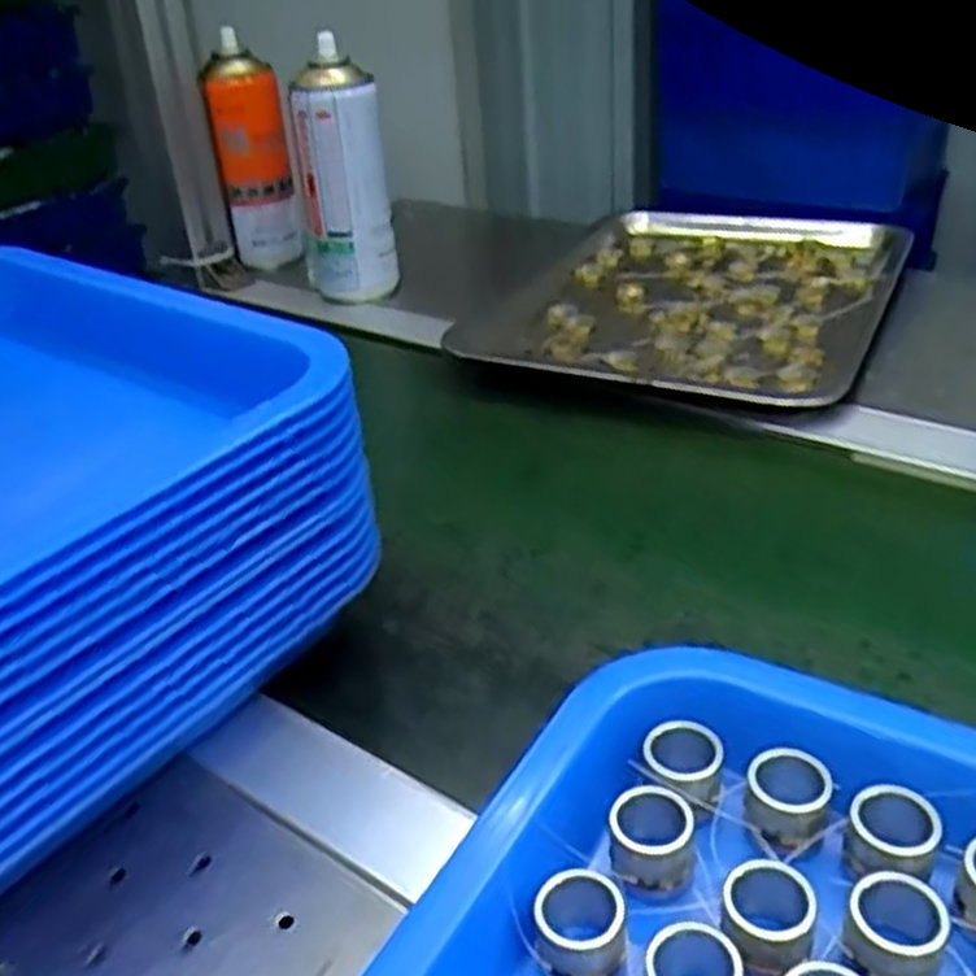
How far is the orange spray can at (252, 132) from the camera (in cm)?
82.2
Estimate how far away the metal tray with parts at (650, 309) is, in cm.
72.8
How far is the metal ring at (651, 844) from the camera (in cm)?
30.4
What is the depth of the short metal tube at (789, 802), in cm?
31.1
